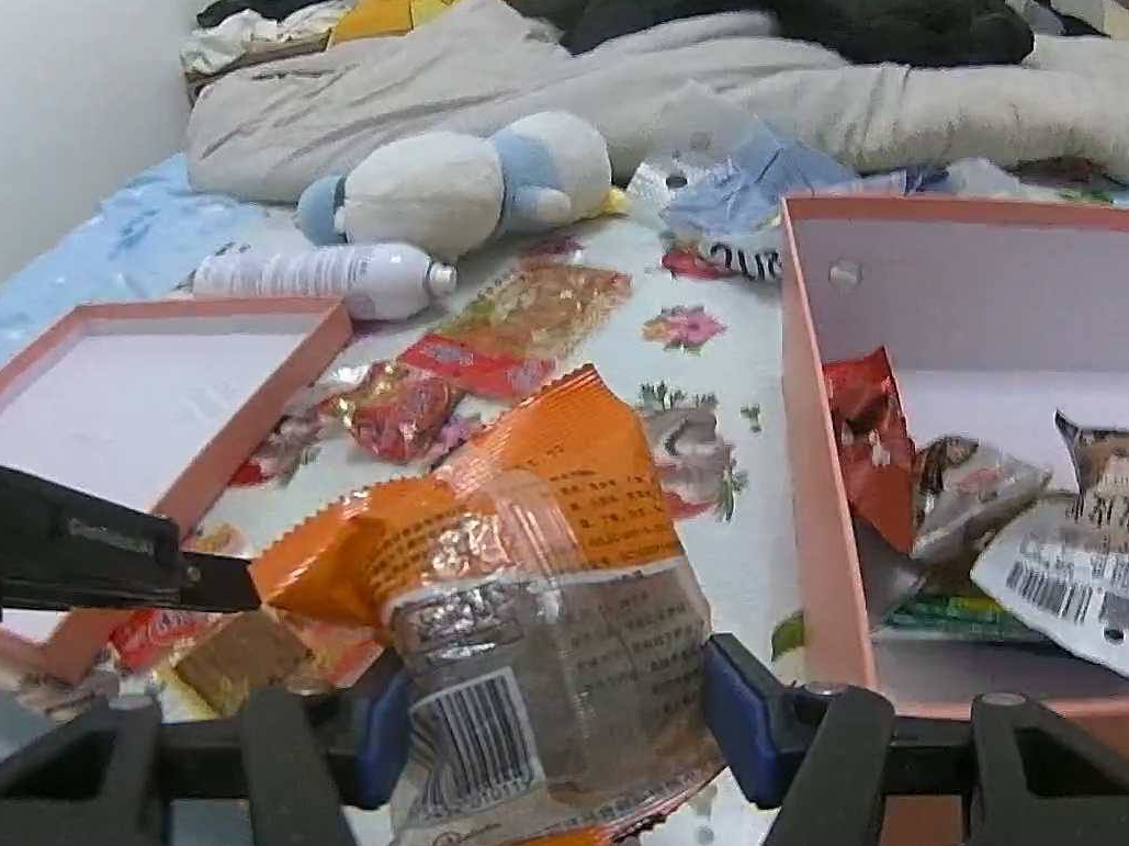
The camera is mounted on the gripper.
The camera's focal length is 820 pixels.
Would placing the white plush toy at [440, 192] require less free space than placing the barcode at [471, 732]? No
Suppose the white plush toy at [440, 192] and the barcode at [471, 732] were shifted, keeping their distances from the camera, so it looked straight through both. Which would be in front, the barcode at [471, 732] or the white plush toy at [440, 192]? The barcode
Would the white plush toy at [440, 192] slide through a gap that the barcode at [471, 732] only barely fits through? No
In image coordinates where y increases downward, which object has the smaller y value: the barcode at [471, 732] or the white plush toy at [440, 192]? The white plush toy
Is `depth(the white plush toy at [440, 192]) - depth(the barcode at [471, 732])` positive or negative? Positive
